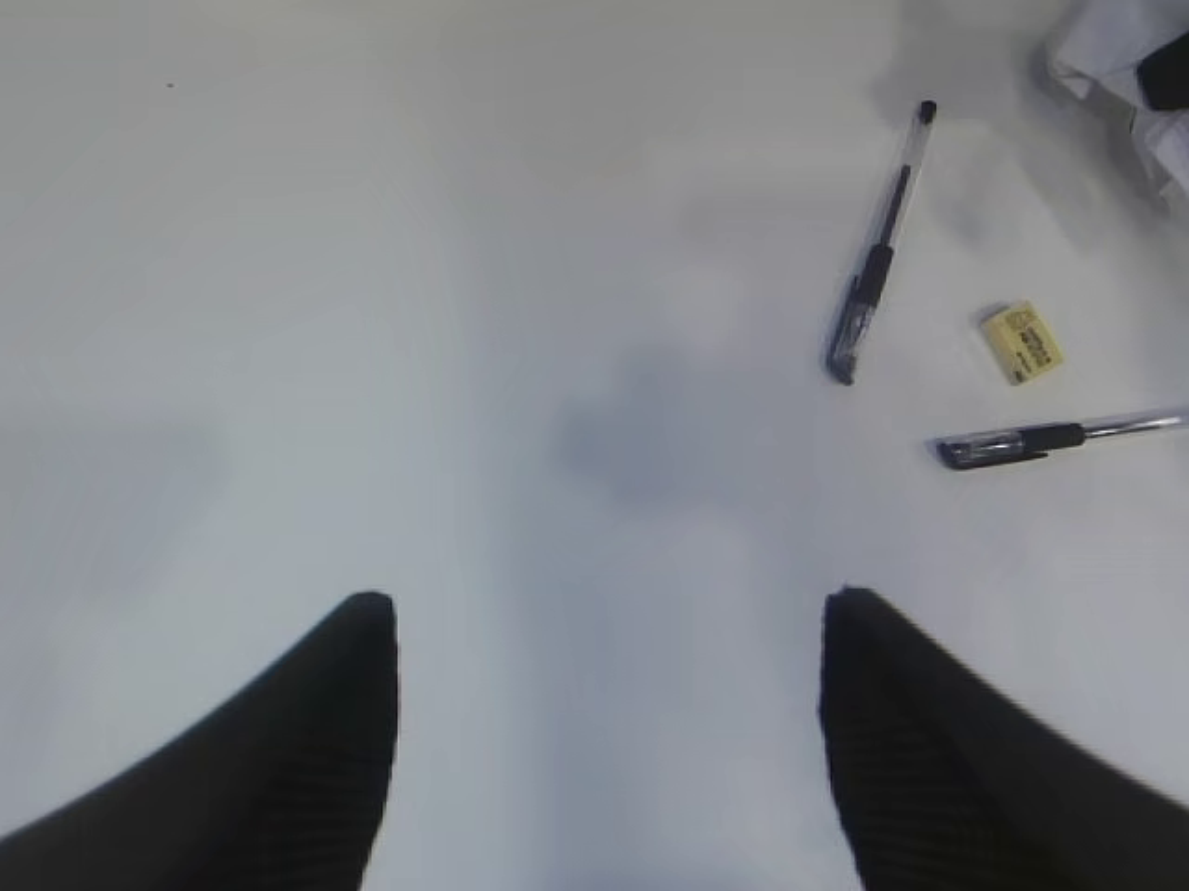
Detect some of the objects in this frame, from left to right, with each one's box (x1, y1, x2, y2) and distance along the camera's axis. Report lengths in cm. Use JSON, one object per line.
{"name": "black pen", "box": [827, 100, 936, 386], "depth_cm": 39.9}
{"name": "black pen", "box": [934, 407, 1189, 470], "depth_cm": 39.6}
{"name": "small yellow block", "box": [981, 303, 1063, 384], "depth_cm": 40.5}

